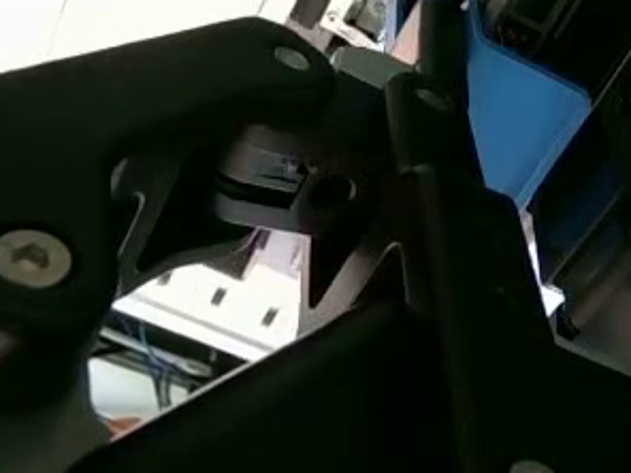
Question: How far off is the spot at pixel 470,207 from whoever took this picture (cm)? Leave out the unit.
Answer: 9.3

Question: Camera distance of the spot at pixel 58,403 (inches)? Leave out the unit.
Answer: 2.9

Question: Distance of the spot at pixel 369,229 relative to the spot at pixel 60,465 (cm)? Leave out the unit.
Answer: 4.5

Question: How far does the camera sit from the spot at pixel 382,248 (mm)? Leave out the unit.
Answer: 98

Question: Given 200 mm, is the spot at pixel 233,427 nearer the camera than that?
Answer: yes

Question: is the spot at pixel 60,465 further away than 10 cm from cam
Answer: no

